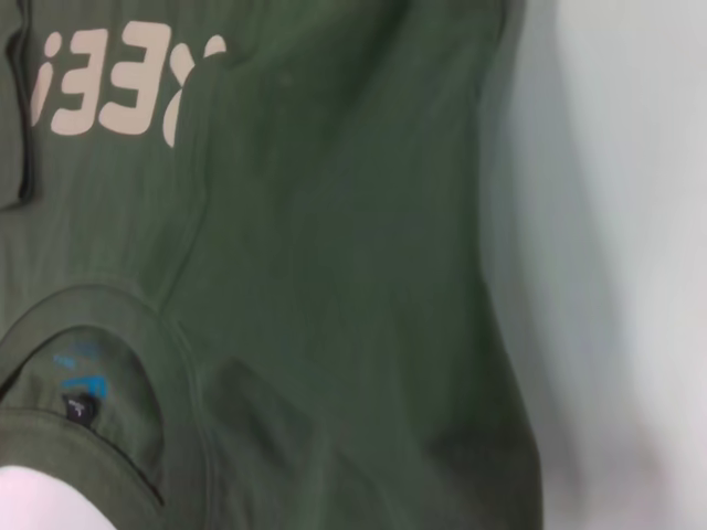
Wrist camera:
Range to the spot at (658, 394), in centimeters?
19.4 cm

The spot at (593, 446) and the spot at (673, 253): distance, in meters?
0.062 m

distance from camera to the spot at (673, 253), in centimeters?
19.6 cm

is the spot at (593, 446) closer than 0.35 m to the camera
yes

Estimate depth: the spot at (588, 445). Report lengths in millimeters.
202 mm

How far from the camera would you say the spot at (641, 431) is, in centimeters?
19.6 cm

